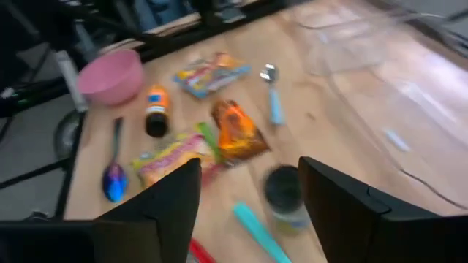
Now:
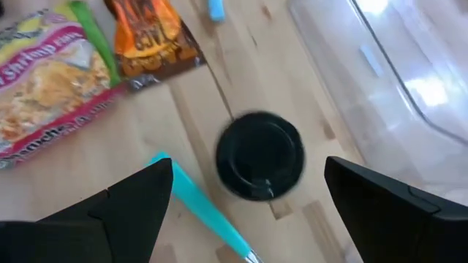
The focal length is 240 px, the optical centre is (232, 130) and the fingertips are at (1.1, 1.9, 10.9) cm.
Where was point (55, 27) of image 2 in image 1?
[191, 135]
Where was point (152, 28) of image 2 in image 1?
[238, 132]
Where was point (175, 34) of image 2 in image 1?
[252, 134]
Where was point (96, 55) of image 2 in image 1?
[209, 148]
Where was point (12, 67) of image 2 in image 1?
[173, 156]
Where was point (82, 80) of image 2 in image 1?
[202, 161]
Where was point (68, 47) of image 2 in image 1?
[197, 144]
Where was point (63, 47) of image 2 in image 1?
[195, 145]
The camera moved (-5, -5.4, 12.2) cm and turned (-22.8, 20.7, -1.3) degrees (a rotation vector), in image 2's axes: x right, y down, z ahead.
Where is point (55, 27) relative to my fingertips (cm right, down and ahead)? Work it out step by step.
In image 1: (191, 135)
Lens distortion: small, but the point shifts too little to triangulate reliably
Estimated depth ≈ 19.4 cm
Right of the camera ≈ -14.5 cm
Down from the camera ≈ -8.5 cm
Offset = (right, down, depth) − fingertips = (-14.5, -8.5, 19.4) − (1.1, 1.9, 10.9) = (-15.6, -10.4, 8.5) cm
Is that point where the fingertips would close? no
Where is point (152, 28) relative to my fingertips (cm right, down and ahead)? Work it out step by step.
In image 1: (238, 132)
Lens distortion: small
Without the rotation = (238, 132) rotated by (22.8, -20.7, 1.3) degrees = (145, 26)
Shift in x = 145 − 152 = -7 px, too small to triangulate
Estimated depth ≈ 22.9 cm
Right of the camera ≈ -7.8 cm
Down from the camera ≈ -9.8 cm
Offset = (right, down, depth) − fingertips = (-7.8, -9.8, 22.9) − (1.1, 1.9, 10.9) = (-8.9, -11.7, 12.0) cm
Is that point where the fingertips would close? no
